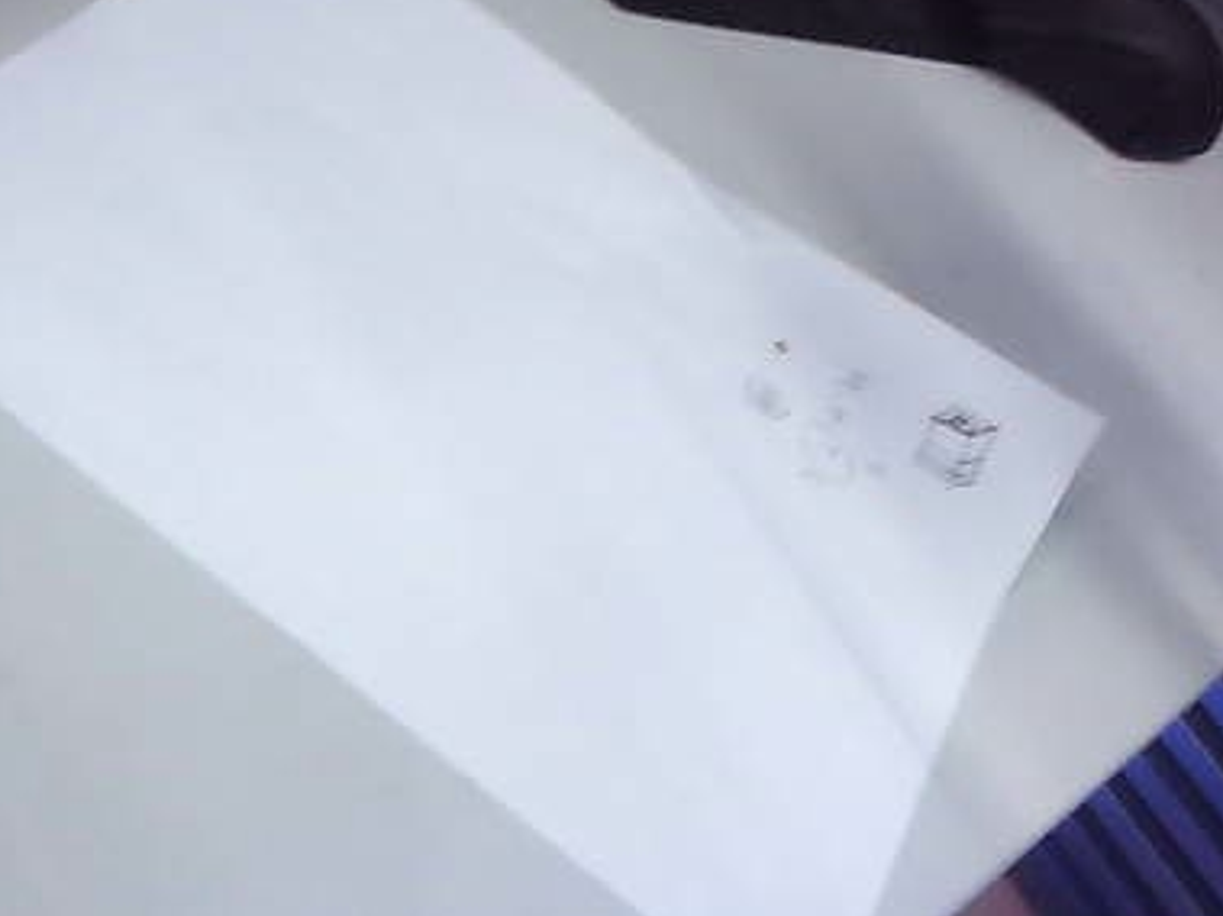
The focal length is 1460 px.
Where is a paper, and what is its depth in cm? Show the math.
Position in the image: (650, 507)
Endpoints: (58, 29), (943, 726)
Size in pixels = √((943 - 58)² + (726 - 29)²) = 1127 px
Real size ≈ 29.2 cm
Depth = focal length · real size / size in pixels = 1460 · 29.2 / 1127 = 37.8 cm
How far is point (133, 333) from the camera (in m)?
0.349
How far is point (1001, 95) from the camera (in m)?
0.530
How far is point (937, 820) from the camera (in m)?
0.357
